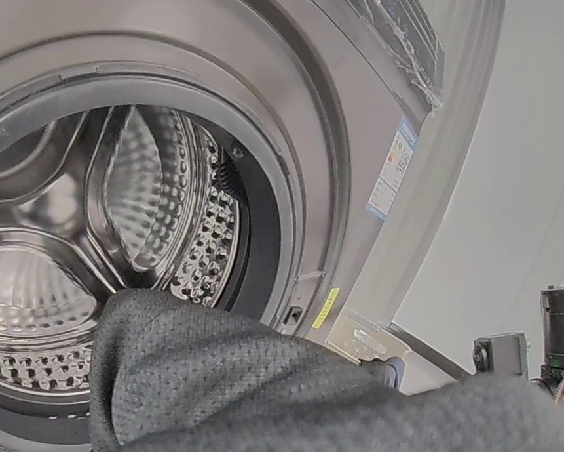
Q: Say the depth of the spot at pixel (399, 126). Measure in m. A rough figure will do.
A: Roughly 0.37 meters.
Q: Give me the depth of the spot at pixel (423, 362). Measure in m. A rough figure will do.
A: Roughly 2.14 meters.
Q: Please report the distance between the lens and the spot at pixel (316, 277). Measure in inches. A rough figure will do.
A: Roughly 14 inches.
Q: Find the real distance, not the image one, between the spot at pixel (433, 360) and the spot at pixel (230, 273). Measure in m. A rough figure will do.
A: Roughly 2.30 meters.
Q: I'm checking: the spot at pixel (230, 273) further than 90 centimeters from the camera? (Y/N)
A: N.
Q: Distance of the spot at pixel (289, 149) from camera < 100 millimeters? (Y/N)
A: N.
